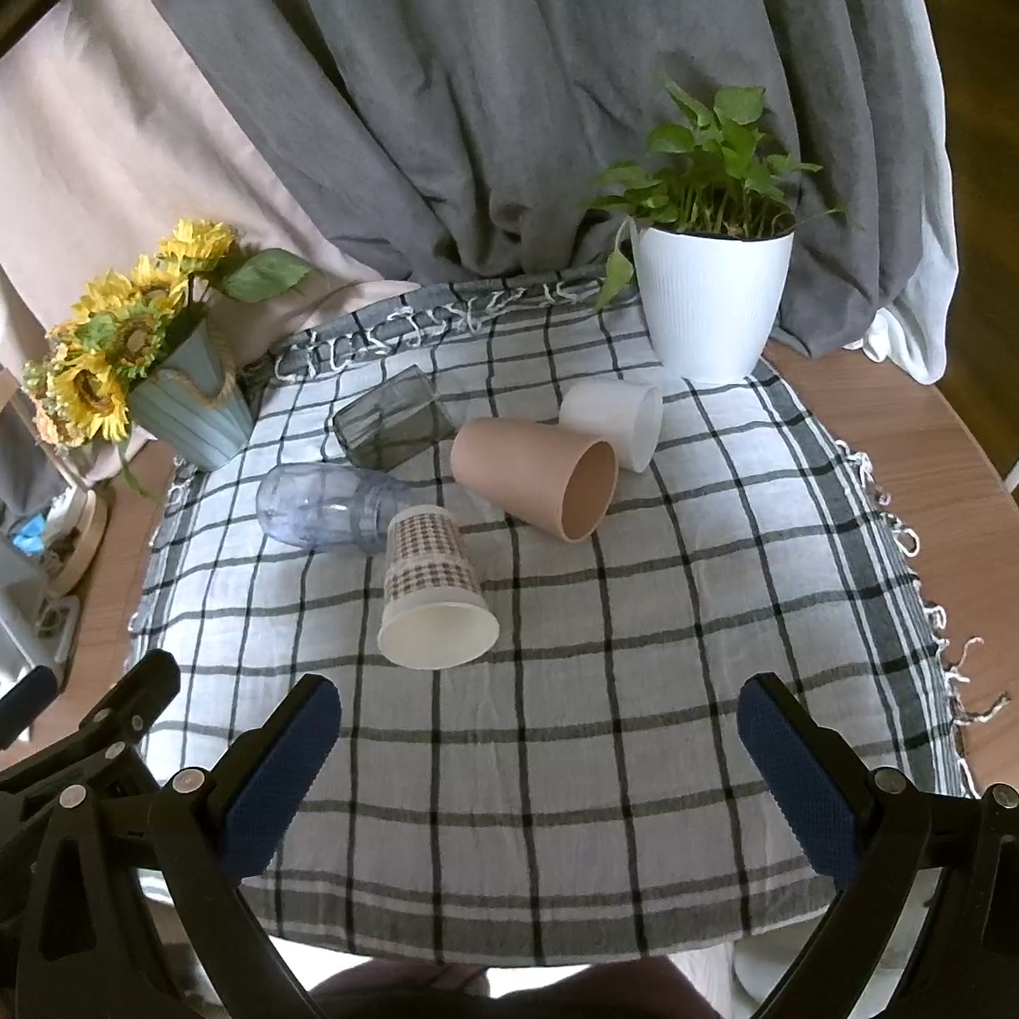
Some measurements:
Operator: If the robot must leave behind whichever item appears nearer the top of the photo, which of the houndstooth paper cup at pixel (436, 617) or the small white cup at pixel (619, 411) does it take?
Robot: the houndstooth paper cup
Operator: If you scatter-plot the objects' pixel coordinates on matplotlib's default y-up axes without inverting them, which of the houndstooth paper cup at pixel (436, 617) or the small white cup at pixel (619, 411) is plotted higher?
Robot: the houndstooth paper cup
